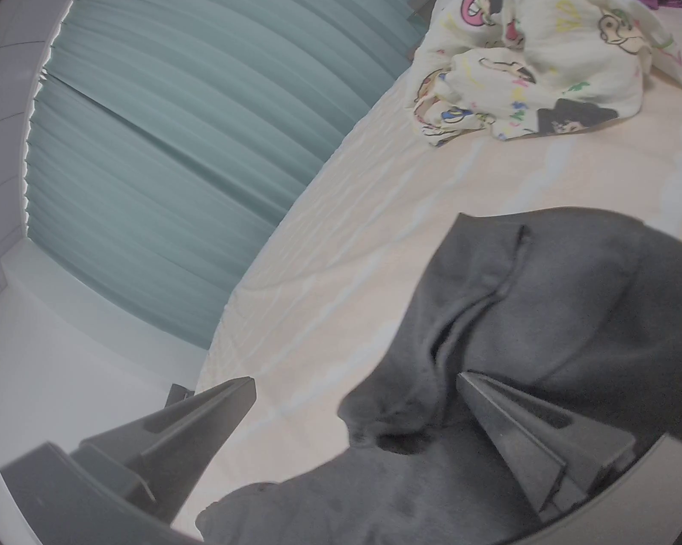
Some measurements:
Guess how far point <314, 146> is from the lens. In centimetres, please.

Approximately 116.2 centimetres.

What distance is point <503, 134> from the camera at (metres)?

Approximately 0.127 metres.

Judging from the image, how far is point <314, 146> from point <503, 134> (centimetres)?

Approximately 123.3 centimetres.

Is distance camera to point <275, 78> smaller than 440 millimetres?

No.

